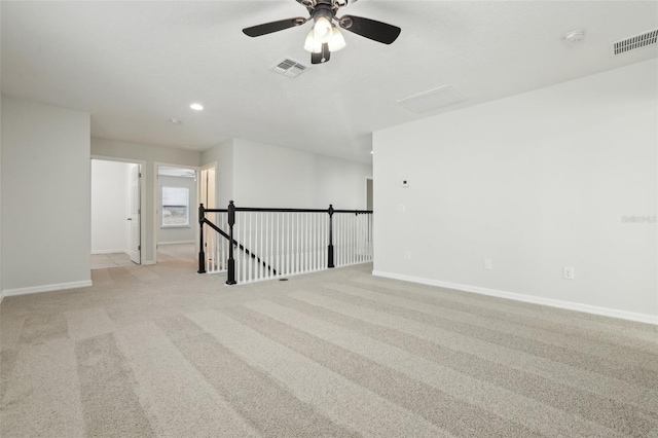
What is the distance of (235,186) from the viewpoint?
556cm

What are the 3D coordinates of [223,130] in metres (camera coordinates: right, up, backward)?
(-1.79, 1.51, -4.99)

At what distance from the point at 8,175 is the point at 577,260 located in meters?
6.58

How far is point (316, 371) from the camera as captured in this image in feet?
6.01

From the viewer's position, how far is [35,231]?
3.75 metres

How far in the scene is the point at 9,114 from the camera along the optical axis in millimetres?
3590

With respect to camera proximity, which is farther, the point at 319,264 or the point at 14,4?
the point at 319,264

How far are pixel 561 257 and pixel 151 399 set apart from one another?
385cm

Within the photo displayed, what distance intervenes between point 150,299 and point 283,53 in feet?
9.93

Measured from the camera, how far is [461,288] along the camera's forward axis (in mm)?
3881

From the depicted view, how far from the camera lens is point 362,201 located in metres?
8.27

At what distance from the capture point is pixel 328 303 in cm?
323

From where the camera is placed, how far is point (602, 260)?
9.65 ft

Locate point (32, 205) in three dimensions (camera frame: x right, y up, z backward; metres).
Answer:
(-3.76, 0.18, -3.72)

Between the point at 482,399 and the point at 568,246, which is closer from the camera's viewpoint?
the point at 482,399

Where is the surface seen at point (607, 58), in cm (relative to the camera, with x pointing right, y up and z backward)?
(253, 147, -267)

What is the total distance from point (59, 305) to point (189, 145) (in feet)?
12.6

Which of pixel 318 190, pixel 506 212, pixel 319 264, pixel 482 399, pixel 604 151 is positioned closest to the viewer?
pixel 482 399

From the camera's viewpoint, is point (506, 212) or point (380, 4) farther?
point (506, 212)

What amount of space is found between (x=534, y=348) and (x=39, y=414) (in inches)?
119

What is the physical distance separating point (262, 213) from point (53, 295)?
2.79 meters

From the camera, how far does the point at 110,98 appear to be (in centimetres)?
360

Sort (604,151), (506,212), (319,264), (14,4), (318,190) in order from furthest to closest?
(318,190) > (319,264) > (506,212) > (604,151) > (14,4)
